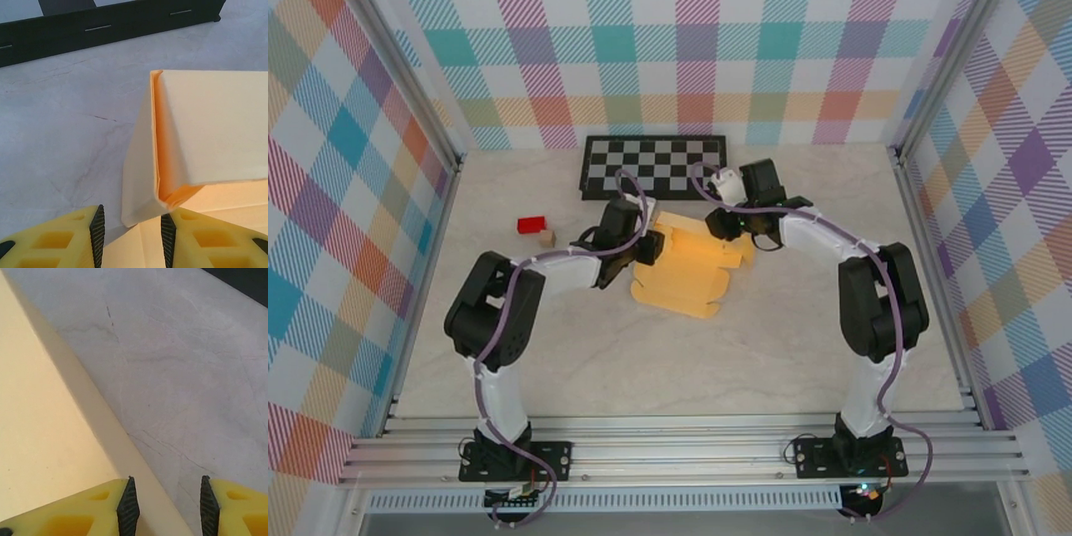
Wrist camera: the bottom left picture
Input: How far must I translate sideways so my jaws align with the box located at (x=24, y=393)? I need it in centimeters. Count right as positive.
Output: -5.1
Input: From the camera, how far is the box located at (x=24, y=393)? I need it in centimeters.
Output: 11.1
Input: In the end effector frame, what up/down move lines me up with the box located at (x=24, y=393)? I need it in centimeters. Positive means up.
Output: 1.9
